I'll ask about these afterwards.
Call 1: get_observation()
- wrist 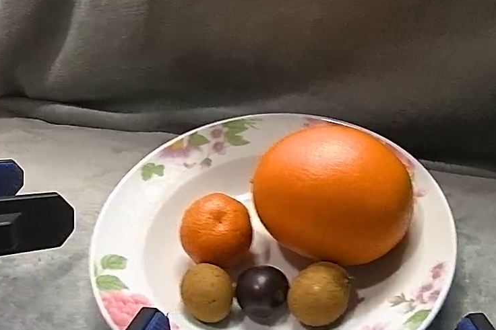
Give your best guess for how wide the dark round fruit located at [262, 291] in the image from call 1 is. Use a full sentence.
For the dark round fruit located at [262, 291] in the image from call 1, the width is 2.3 centimetres.
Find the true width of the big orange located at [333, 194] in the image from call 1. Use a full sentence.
A gripper closing on the big orange located at [333, 194] in the image from call 1 needs an opening of about 7.6 centimetres.
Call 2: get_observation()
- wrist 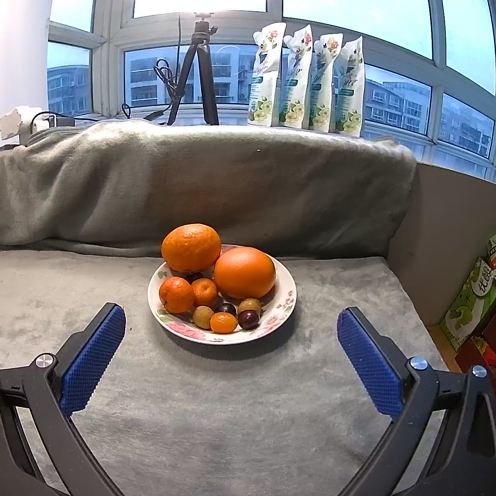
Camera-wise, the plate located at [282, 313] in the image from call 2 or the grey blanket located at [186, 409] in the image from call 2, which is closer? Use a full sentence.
In the depth comparison of the plate located at [282, 313] in the image from call 2 and the grey blanket located at [186, 409] in the image from call 2, the closer one is the grey blanket.
